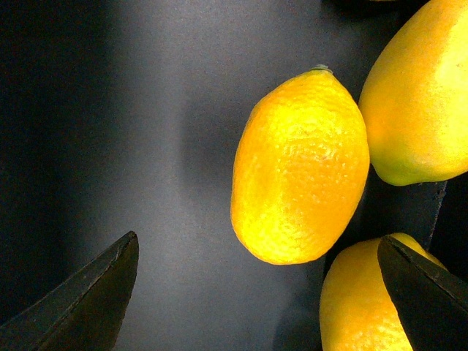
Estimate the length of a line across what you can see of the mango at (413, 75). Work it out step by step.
Real size ≈ 6.4 cm
Endpoints: (413, 16), (413, 183)
Size in the image = 183 − 16 = 167 px
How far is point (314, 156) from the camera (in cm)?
10.0
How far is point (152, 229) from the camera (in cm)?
17.3
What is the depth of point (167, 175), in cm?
16.4
